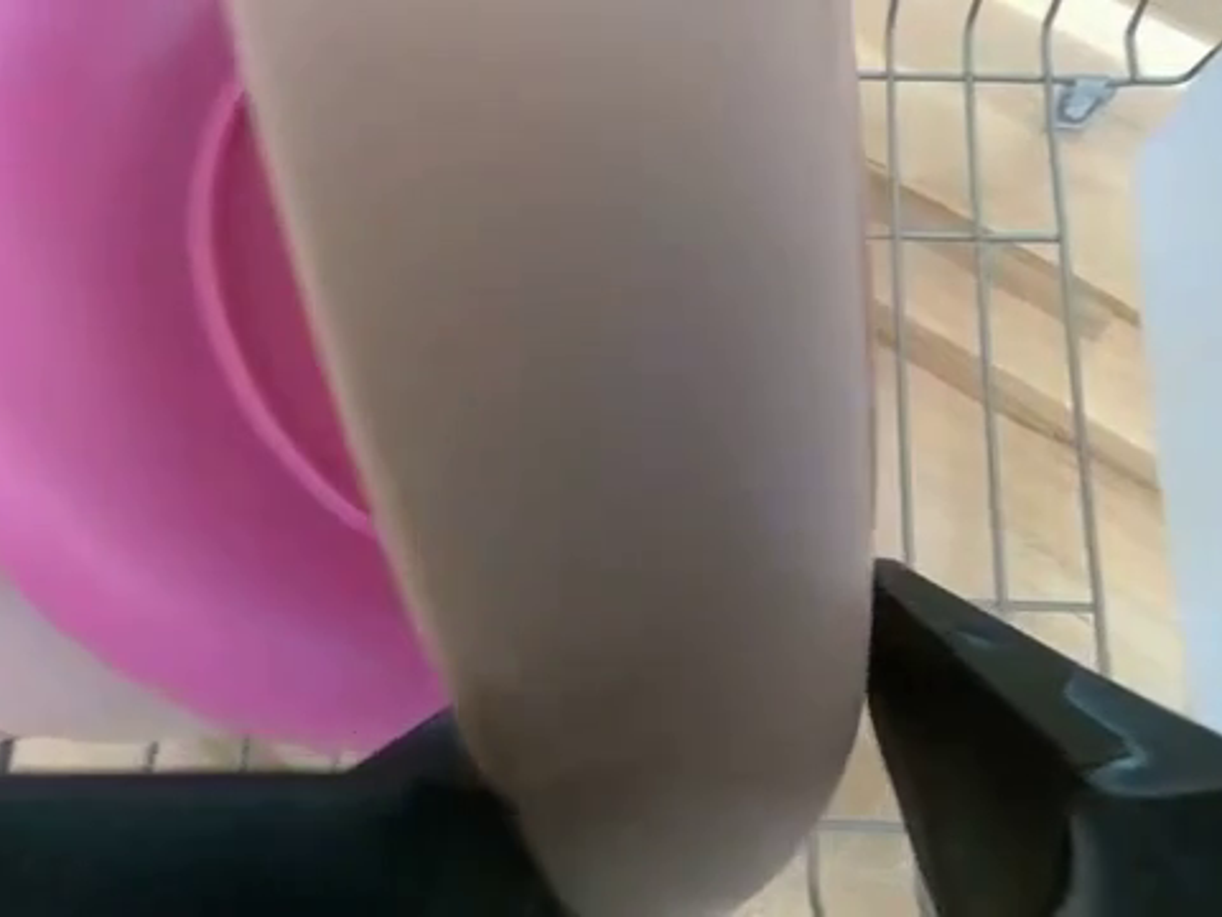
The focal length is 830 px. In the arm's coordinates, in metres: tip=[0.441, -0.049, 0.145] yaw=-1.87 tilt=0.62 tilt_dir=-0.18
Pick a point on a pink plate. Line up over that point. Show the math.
Pink plate: at (118, 487)
Where the gripper would land: (757, 595)
Gap right in the image ≈ -0.094 m
Gap up in the image ≈ 0.015 m
Image right, in the arm's axes = (cos(yaw), sin(yaw)) = (cos(-1.87), sin(-1.87)) = (-0.295, -0.956)
Image up, in the arm's axes = (-sin(yaw), cos(yaw)) = (0.956, -0.295)
Move = gap right × image right + gap up × image up = -0.094 × (-0.295, -0.956) + 0.015 × (0.956, -0.295) = (0.042, 0.085) m
New position = tip + move = (0.441, -0.049) + (0.042, 0.085) = (0.483, 0.036) m
Distance to move = √(0.042² + 0.085²) = 0.095 m
Lined up to begin with (within 0.02 m)? 0.095 ≥ 0.02, so no
